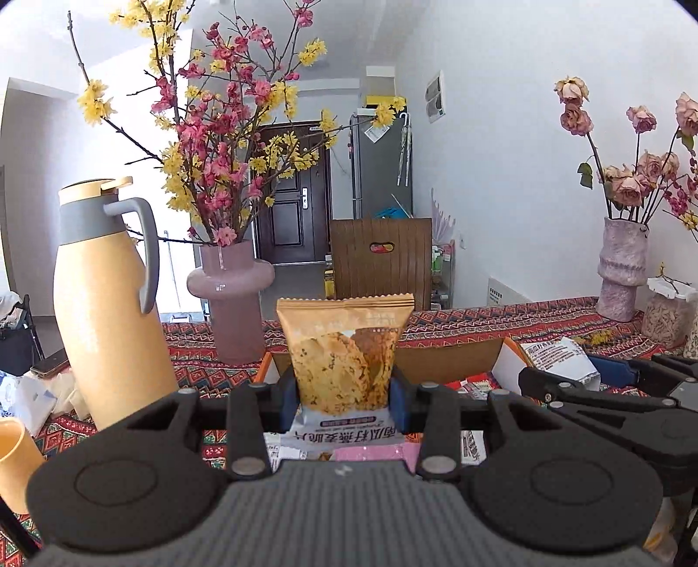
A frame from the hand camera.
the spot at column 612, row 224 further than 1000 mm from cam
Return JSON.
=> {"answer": false}
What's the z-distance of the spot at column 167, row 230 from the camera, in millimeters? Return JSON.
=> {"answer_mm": 2510}
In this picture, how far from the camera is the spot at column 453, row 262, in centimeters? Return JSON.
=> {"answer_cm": 210.4}
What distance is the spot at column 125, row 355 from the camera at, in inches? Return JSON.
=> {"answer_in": 11.6}
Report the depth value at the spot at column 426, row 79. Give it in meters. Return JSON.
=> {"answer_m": 2.148}
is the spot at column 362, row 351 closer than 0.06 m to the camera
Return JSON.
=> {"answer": false}
